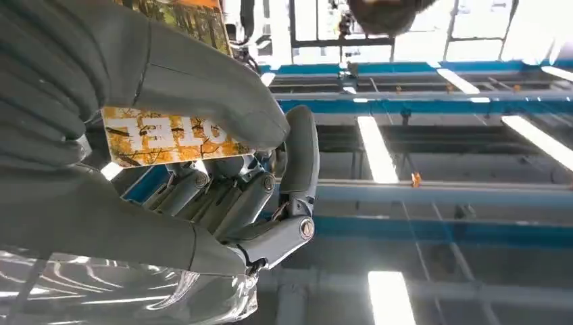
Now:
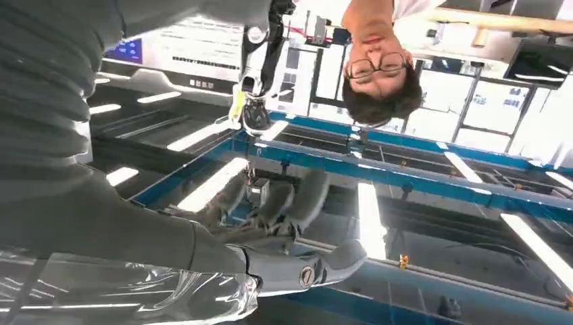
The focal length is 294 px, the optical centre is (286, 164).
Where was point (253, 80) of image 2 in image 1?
[234, 26]
